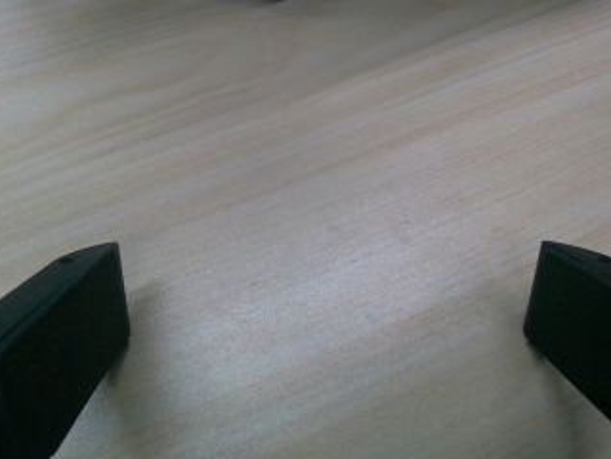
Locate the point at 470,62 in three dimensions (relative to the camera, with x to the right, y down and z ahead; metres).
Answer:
(0.063, -0.064, 0.162)

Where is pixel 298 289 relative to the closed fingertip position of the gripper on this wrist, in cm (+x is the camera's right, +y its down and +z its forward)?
(-0.6, 1.0, 0.1)

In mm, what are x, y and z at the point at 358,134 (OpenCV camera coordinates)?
(18, -32, 142)

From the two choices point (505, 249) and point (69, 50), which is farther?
point (69, 50)

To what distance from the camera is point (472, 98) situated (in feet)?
0.501

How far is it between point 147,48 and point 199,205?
7.5 centimetres

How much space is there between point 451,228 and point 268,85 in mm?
81

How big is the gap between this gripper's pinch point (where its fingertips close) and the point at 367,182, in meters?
0.033

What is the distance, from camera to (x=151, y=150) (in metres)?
0.134

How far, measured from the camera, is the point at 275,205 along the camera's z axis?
0.127 m

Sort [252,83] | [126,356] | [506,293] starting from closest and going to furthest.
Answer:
[126,356] < [506,293] < [252,83]

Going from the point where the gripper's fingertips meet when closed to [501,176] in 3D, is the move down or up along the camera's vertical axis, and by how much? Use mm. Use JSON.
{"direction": "up", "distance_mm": 23}

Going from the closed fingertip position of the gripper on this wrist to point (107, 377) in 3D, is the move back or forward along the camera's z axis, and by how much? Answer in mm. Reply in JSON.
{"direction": "back", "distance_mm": 25}

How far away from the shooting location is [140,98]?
0.144 meters

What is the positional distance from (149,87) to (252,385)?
0.359 feet

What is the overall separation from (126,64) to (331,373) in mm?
132

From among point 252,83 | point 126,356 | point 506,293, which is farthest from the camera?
point 252,83

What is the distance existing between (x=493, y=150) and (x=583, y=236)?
38 mm

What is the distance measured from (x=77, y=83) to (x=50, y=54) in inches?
0.81

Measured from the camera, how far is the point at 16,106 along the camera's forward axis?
0.457ft

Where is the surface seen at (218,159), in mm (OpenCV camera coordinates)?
(-29, -23, 134)

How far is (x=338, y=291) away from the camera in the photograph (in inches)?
4.51

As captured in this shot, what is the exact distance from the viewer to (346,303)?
11.4 cm

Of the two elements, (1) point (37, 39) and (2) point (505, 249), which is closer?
(2) point (505, 249)

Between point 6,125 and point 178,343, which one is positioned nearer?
point 178,343

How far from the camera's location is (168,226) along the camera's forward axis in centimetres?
12.2

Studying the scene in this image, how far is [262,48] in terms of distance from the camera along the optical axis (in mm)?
159
